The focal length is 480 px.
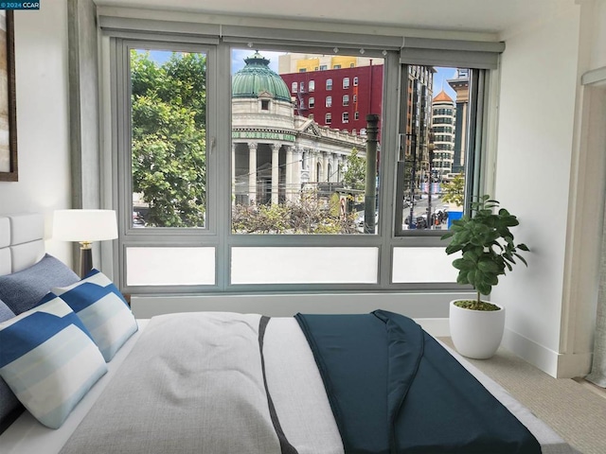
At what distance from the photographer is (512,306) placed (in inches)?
154

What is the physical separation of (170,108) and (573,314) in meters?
3.43

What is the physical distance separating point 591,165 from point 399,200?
152 cm

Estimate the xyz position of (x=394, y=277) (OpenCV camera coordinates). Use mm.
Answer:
(834, 462, 4355)

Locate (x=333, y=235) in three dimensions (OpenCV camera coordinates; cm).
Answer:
(27, 8, 424)

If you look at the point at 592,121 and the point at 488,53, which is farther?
the point at 488,53

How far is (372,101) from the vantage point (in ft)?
13.8

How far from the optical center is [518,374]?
3.43 meters

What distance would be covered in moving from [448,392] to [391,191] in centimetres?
266

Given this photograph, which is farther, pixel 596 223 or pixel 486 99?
pixel 486 99

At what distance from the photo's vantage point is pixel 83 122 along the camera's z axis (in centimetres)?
342

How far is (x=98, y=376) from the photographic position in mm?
1831

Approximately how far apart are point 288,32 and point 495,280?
8.33ft

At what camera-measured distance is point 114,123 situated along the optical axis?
3.83 metres

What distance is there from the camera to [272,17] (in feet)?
12.6

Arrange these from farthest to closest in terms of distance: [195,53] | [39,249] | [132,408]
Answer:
[195,53] > [39,249] > [132,408]

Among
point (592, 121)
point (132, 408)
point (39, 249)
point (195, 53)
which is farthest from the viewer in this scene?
point (195, 53)

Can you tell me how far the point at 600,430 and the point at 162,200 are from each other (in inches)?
134

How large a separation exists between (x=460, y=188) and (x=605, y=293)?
5.05 feet

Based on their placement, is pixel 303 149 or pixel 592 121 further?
pixel 303 149

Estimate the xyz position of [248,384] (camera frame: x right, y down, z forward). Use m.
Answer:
(-0.19, 0.55, 1.68)

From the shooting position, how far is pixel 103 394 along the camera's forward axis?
1609mm

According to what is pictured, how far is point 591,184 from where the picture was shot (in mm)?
3293
